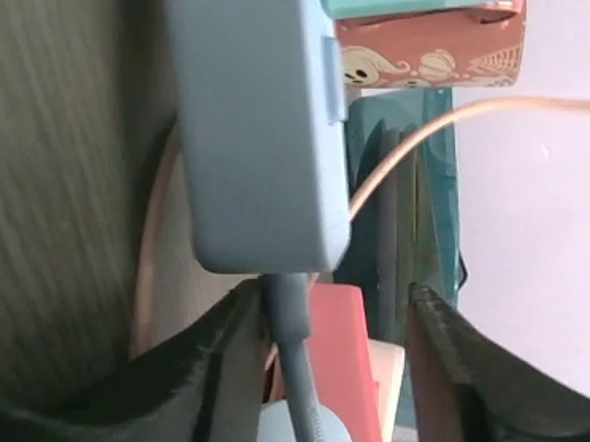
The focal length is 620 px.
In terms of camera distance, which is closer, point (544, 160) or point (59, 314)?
point (59, 314)

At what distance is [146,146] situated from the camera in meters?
0.136

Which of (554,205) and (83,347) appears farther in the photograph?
(554,205)

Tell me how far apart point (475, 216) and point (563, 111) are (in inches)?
6.34

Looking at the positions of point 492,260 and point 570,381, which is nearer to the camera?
point 492,260

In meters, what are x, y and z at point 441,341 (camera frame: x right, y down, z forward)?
(0.024, 0.020, 0.101)

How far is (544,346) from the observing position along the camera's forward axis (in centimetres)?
82.1

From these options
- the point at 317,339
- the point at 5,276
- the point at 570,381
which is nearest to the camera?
the point at 5,276

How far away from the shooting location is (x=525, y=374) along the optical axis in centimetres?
8.7

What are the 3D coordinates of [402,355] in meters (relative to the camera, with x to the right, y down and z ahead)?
(0.058, 0.073, 0.332)

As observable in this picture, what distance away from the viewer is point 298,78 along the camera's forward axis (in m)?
0.112

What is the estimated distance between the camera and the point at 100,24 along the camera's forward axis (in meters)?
0.116

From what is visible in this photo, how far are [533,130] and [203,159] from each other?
62.9 centimetres

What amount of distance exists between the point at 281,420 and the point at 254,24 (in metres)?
0.099

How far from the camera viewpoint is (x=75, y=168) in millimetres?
108

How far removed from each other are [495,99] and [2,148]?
59.0 cm

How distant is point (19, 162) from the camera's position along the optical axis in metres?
0.094

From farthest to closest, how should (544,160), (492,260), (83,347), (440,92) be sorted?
(492,260), (544,160), (440,92), (83,347)

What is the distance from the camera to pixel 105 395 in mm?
80

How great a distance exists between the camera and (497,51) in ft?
1.135

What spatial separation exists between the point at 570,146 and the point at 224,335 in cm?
66.0

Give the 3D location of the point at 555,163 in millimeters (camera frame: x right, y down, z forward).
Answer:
(298, -65, 686)

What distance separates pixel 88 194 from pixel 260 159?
3.1cm
